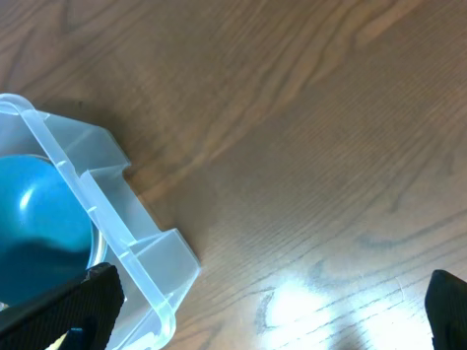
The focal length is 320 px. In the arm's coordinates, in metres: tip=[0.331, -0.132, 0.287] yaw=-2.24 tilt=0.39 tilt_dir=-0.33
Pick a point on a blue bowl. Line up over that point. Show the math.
Blue bowl: pixel (23, 220)
Going straight down, the gripper lands at: (303, 191)
Offset right in the picture: about -0.355 m
Offset up in the picture: about -0.040 m
Picture right, in the arm's axes = (cos(yaw), sin(yaw)) = (cos(-2.24), sin(-2.24)) = (-0.620, -0.784)
Picture up, in the arm's axes = (-sin(yaw), cos(yaw)) = (0.784, -0.620)
Move = offset right * picture right + offset up * picture up = -0.355 * (-0.620, -0.784) + (-0.040) * (0.784, -0.620) = (0.189, 0.303) m
Target = tip + move = (0.331, -0.132) + (0.189, 0.303) = (0.520, 0.171) m
Length of the move = sqrt(0.189^2 + 0.303^2) = 0.357 m
Lined up before the move (within 0.02 m)? 0.357 >= 0.02, so no
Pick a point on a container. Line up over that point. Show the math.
Container: pixel (8, 129)
Going straight down, the gripper lands at: (303, 191)
Offset right in the picture: about -0.295 m
Offset up in the picture: about 0.069 m
Picture right, in the arm's axes = (cos(yaw), sin(yaw)) = (cos(-2.24), sin(-2.24)) = (-0.620, -0.784)
Picture up, in the arm's axes = (-sin(yaw), cos(yaw)) = (0.784, -0.620)
Move = offset right * picture right + offset up * picture up = -0.295 * (-0.620, -0.784) + 0.069 * (0.784, -0.620) = (0.237, 0.188) m
Target = tip + move = (0.331, -0.132) + (0.237, 0.188) = (0.568, 0.056) m
Length of the move = sqrt(0.237^2 + 0.188^2) = 0.303 m
Lined up before the move (within 0.02 m)? 0.303 >= 0.02, so no
